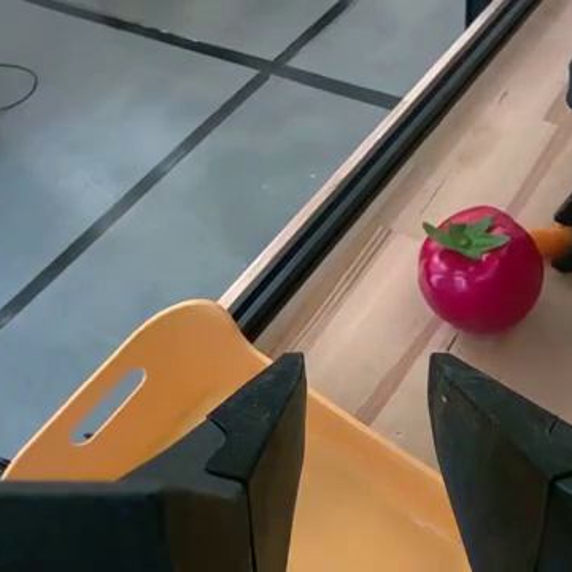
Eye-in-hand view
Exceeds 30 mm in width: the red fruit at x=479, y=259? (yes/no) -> yes
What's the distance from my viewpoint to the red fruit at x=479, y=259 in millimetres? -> approximately 263 mm
